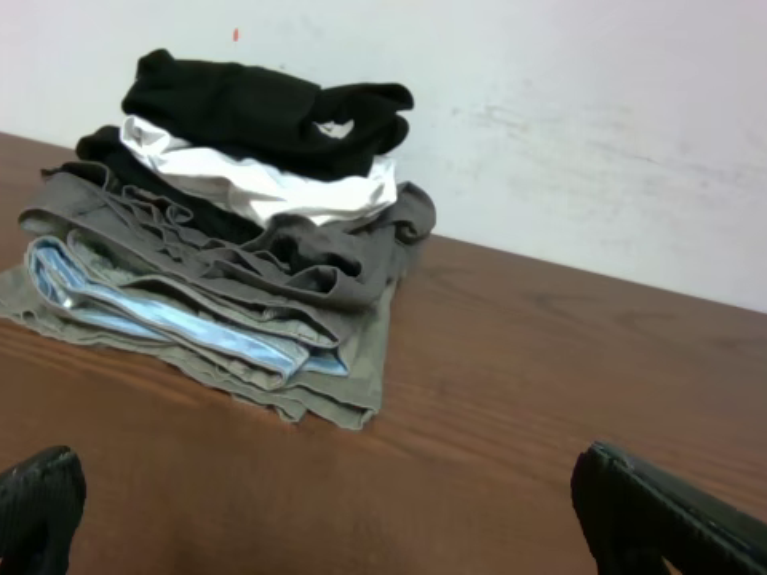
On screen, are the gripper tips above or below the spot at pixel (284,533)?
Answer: above
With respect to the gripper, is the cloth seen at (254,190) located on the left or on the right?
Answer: left
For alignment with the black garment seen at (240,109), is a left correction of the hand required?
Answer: yes
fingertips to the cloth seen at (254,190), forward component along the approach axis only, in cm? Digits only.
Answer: 28.6
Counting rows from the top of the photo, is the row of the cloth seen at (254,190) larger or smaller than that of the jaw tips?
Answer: smaller
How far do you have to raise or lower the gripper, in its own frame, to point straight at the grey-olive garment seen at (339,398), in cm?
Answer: down 13.3
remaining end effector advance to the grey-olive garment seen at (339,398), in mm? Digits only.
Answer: 191
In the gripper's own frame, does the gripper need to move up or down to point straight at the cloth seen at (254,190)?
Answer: down
